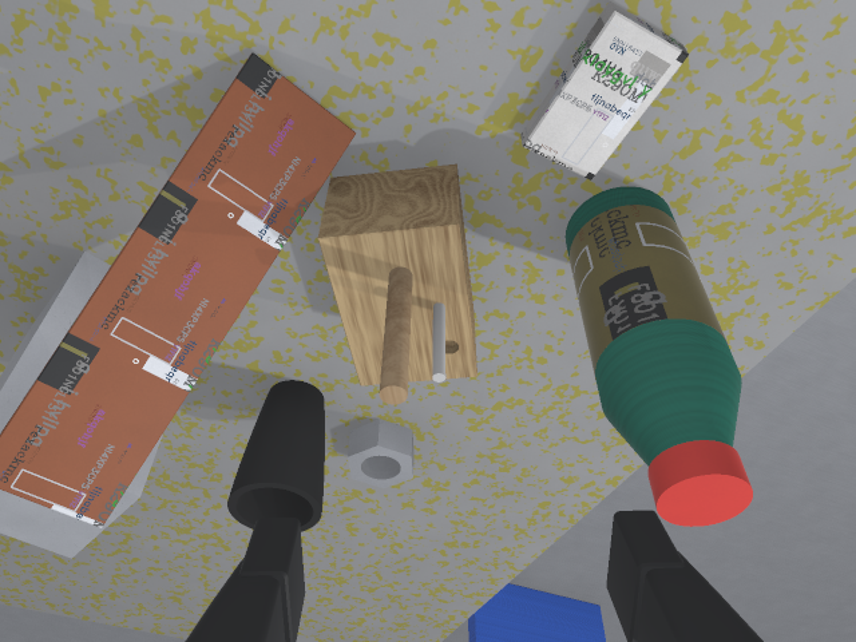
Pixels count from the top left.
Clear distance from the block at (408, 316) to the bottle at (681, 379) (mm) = 47
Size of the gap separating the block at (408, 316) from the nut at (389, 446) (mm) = 80
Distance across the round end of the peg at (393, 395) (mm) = 10
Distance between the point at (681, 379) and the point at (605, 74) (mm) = 120
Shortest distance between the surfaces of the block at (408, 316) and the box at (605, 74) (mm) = 30
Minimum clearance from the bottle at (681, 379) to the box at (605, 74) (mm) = 15
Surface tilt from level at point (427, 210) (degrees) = 90
